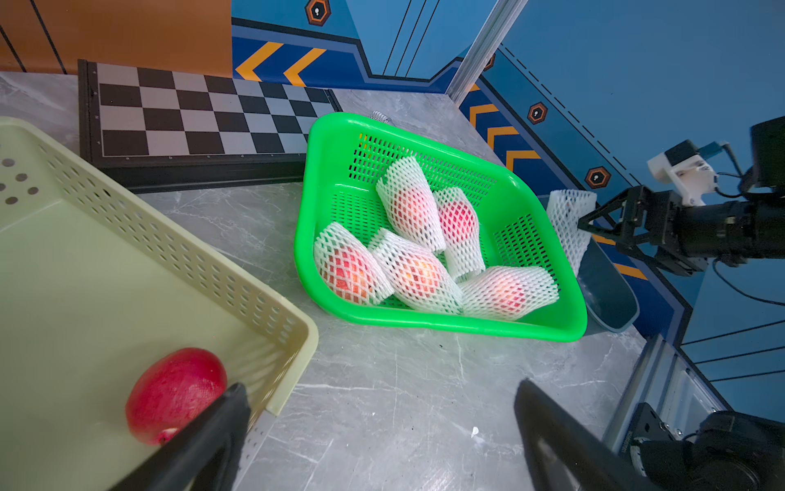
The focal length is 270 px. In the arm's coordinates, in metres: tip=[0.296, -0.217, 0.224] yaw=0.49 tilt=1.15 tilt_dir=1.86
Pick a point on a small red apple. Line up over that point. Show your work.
Small red apple: pixel (184, 381)
Where the gripper would land: (291, 436)
Error right in the image: about -0.087 m
Error up in the image: about 0.025 m
Image right, in the arm's axes = (cos(yaw), sin(yaw)) = (cos(0.49), sin(0.49)) = (0.882, 0.471)
Image up, in the arm's axes = (-sin(yaw), cos(yaw)) = (-0.471, 0.882)
Move = error right * image right + error up * image up = -0.087 * (0.882, 0.471) + 0.025 * (-0.471, 0.882) = (-0.089, -0.019) m
Goal = tip + move = (0.296, -0.217) + (-0.089, -0.019) = (0.207, -0.236) m
Length of the move = sqrt((-0.089)^2 + (-0.019)^2) = 0.091 m
Lined up before moving (within 0.02 m)? 0.091 >= 0.02, so no
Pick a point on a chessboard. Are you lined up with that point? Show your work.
Chessboard: pixel (173, 130)
Where the gripper would land: (291, 436)
Error right in the image: about -0.191 m
Error up in the image: about 0.267 m
Image right, in the arm's axes = (cos(yaw), sin(yaw)) = (cos(0.49), sin(0.49)) = (0.882, 0.471)
Image up, in the arm's axes = (-sin(yaw), cos(yaw)) = (-0.471, 0.882)
Move = error right * image right + error up * image up = -0.191 * (0.882, 0.471) + 0.267 * (-0.471, 0.882) = (-0.294, 0.146) m
Goal = tip + move = (0.296, -0.217) + (-0.294, 0.146) = (0.002, -0.071) m
Length of the move = sqrt((-0.294)^2 + 0.146^2) = 0.328 m
Lined up (within 0.02 m)? 0.328 >= 0.02, so no
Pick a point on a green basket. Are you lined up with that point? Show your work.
Green basket: pixel (355, 145)
Where the gripper would land: (291, 436)
Error right in the image: about 0.016 m
Error up in the image: about 0.315 m
Image right, in the arm's axes = (cos(yaw), sin(yaw)) = (cos(0.49), sin(0.49)) = (0.882, 0.471)
Image up, in the arm's axes = (-sin(yaw), cos(yaw)) = (-0.471, 0.882)
Move = error right * image right + error up * image up = 0.016 * (0.882, 0.471) + 0.315 * (-0.471, 0.882) = (-0.134, 0.285) m
Goal = tip + move = (0.296, -0.217) + (-0.134, 0.285) = (0.162, 0.068) m
Length of the move = sqrt((-0.134)^2 + 0.285^2) = 0.315 m
Lined up (within 0.02 m)? 0.315 >= 0.02, so no
